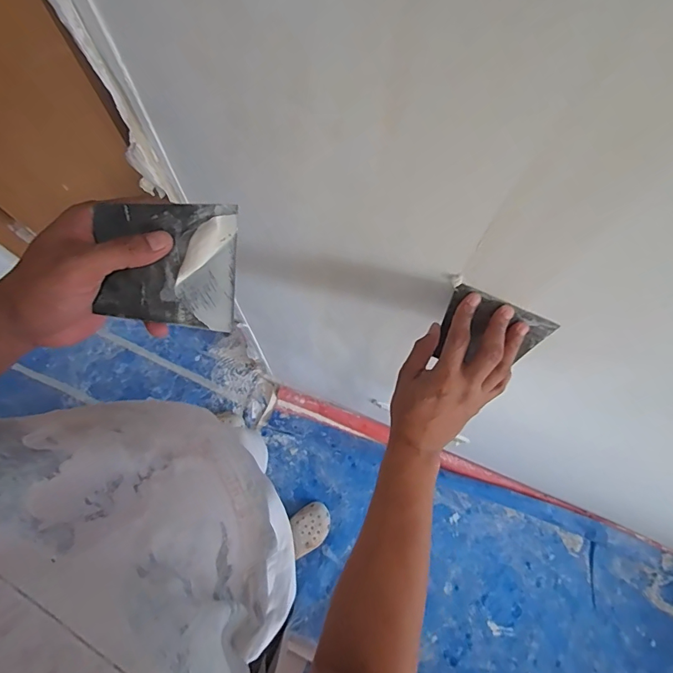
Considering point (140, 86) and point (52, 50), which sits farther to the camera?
point (52, 50)

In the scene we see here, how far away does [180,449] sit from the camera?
389mm

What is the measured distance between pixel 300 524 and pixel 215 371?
58.8cm

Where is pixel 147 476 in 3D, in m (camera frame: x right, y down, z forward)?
(-0.150, 0.111, 0.349)

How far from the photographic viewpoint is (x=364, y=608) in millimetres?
397

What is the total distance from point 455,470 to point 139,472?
1288 mm

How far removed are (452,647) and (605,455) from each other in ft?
2.687

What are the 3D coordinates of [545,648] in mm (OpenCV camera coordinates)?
(648, 966, 1363)

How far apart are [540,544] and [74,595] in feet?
5.012

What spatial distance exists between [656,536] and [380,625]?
151.3cm

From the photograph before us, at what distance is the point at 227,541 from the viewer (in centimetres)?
38.1

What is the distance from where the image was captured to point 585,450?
1613mm

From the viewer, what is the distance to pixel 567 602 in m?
1.397

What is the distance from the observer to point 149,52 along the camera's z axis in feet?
1.065

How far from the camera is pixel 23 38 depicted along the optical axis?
39.39 inches

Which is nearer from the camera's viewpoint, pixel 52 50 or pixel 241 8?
pixel 241 8

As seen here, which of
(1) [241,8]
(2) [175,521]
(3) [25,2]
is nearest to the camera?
(1) [241,8]

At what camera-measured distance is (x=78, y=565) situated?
0.254m

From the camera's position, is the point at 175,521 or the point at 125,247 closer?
the point at 125,247

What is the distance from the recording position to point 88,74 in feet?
1.190

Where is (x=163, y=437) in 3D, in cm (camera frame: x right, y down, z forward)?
(-15.3, 8.9, 38.8)

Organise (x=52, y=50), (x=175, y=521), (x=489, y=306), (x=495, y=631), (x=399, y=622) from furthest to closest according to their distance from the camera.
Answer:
(x=495, y=631) > (x=52, y=50) > (x=489, y=306) > (x=399, y=622) > (x=175, y=521)

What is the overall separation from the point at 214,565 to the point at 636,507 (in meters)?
1.612
